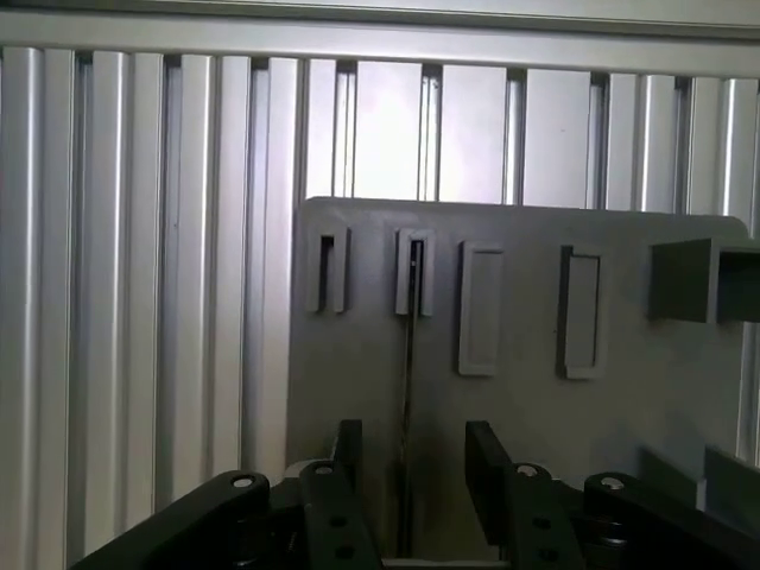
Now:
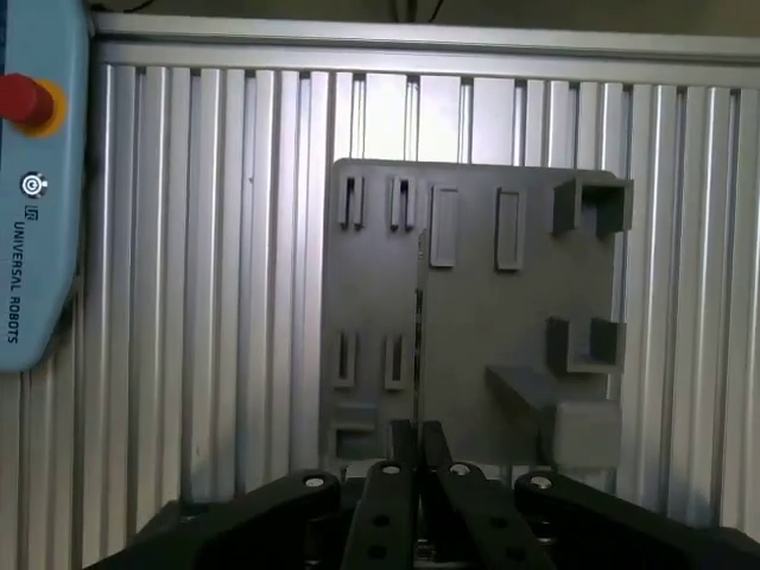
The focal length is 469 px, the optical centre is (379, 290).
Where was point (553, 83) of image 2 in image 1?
[651, 79]
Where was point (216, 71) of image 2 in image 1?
[118, 56]
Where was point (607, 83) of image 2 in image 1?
[734, 79]
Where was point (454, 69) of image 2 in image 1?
[498, 56]
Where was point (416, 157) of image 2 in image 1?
[435, 193]
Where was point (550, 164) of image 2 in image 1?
[645, 205]
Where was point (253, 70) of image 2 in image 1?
[178, 55]
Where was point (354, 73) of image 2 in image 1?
[339, 60]
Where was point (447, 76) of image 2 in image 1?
[485, 67]
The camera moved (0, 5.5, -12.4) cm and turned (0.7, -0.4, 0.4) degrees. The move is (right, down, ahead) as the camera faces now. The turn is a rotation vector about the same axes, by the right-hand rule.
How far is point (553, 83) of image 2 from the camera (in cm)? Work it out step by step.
Match in image 1: (651, 79)
Lens distortion: small
With the camera's turn undone = (651, 79) rotated by (-0.7, 0.4, -0.4) degrees = (652, 83)
Parallax in x = 652 - 553 = 99 px
Pixels from centre = 652 - 379 = 273 px
Depth = (focal length · move right - pixels from centre · move ahead) / parallax = (469 · 0 - 273 · (-12.4)) / 99 = (0 - (-3385.2)) / 99 = 3385.2 / 99 = 34.2 cm
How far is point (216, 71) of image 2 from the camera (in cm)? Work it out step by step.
Match in image 1: (118, 56)
Lens distortion: small
With the camera's turn undone = (118, 56) rotated by (-0.7, 0.4, -0.4) degrees = (122, 66)
Parallax in x = 122 - 216 = -94 px
Pixels from centre = 122 - 379 = -257 px
Depth = (focal length · move right - pixels from centre · move ahead) / parallax = (469 · 0 - (-257) · (-12.4)) / (-94) = (0 - 3186.8) / (-94) = -3186.8 / (-94) = 33.9 cm
